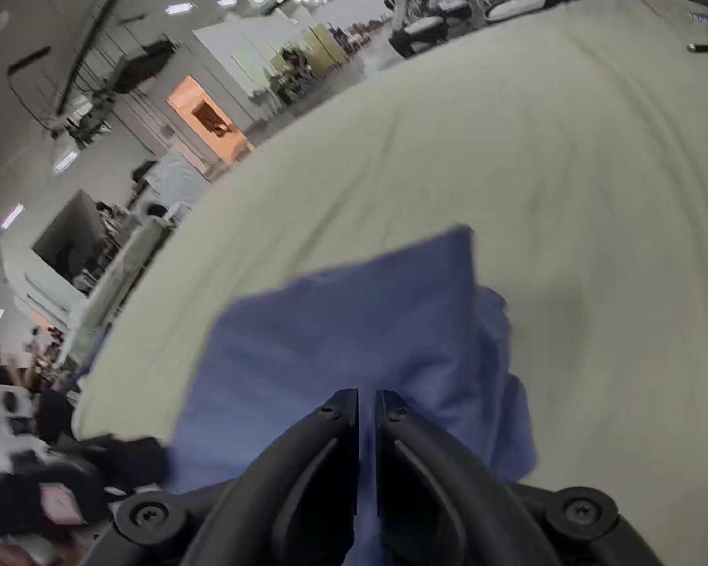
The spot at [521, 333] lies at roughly 132 millimetres from the camera.
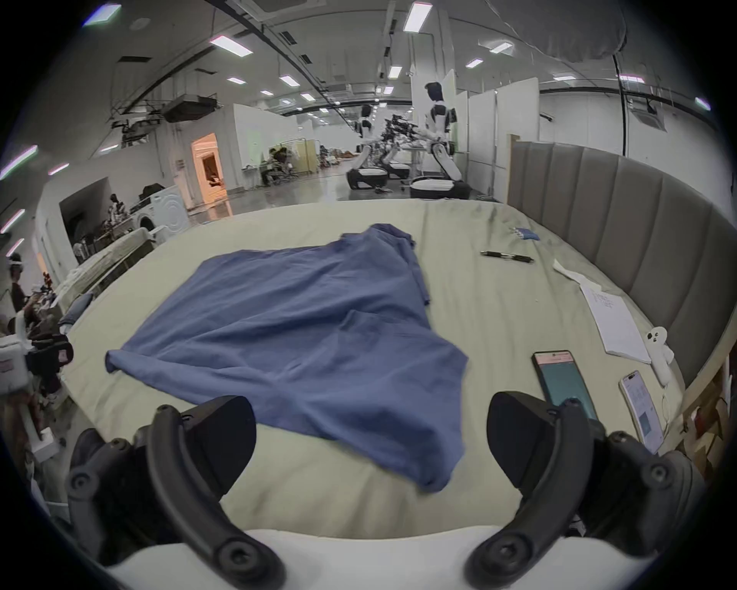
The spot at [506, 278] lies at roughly 392 millimetres from the camera.
